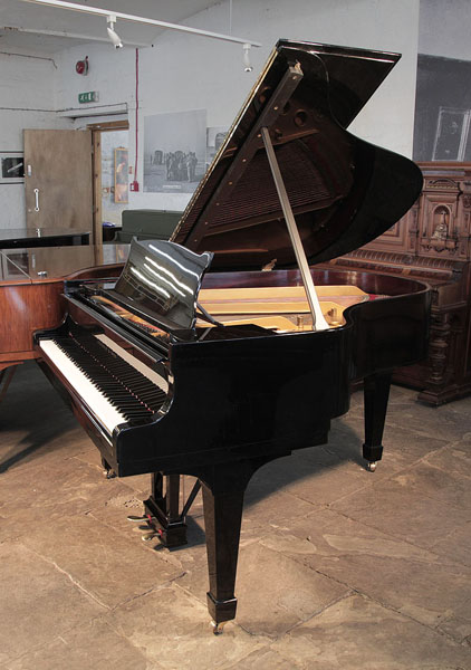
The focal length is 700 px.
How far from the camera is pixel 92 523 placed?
9.90 ft

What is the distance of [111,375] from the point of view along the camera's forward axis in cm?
248

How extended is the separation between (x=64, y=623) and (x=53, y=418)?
83.1 inches

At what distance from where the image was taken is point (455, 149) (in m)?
5.29

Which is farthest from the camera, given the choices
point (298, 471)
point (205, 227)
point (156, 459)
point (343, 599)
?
point (298, 471)

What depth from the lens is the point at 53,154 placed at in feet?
33.1

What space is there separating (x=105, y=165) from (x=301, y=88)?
11.9 meters

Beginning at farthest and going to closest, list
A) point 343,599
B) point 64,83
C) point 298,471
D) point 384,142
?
1. point 64,83
2. point 384,142
3. point 298,471
4. point 343,599

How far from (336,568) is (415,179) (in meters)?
1.81

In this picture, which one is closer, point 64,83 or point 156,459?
point 156,459

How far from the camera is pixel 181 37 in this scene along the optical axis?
25.7 ft

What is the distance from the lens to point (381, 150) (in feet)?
10.00

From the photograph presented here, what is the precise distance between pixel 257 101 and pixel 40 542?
1926 millimetres

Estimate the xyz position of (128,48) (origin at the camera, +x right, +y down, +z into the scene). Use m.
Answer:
(-1.32, -3.54, 8.59)

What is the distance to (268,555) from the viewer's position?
278 cm

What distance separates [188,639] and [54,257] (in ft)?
9.49

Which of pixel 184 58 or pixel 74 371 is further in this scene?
pixel 184 58

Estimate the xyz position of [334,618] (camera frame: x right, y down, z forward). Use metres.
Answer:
(0.34, 0.96, 2.37)

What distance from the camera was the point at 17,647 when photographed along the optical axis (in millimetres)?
2195

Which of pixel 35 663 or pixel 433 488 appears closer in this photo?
pixel 35 663

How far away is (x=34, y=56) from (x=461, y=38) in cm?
702

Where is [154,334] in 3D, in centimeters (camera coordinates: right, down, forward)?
(-26, 0, 227)

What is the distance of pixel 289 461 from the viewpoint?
12.3ft
